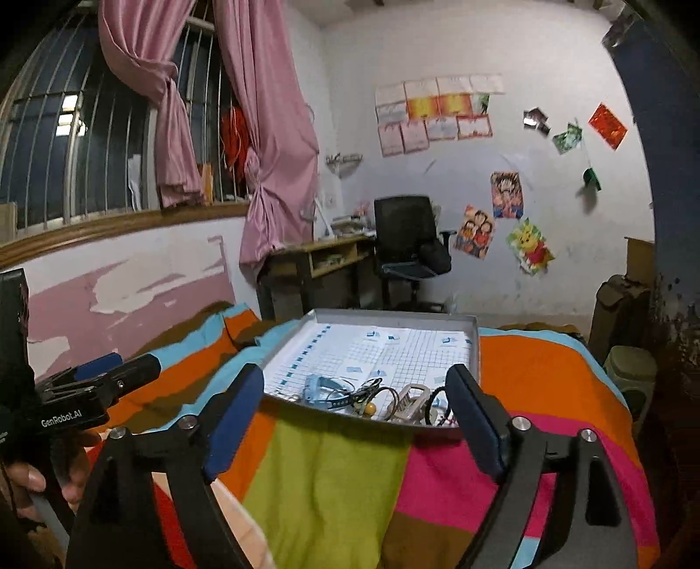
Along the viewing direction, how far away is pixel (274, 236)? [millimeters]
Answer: Its depth is about 1429 mm.
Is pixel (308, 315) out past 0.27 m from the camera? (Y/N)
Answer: Y
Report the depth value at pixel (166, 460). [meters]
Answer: It's about 0.055 m away.
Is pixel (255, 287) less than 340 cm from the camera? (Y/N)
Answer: Y
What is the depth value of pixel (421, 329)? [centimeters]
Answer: It's roughly 51.0 cm from the lens.
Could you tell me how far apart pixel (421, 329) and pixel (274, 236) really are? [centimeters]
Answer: About 115.0 cm.
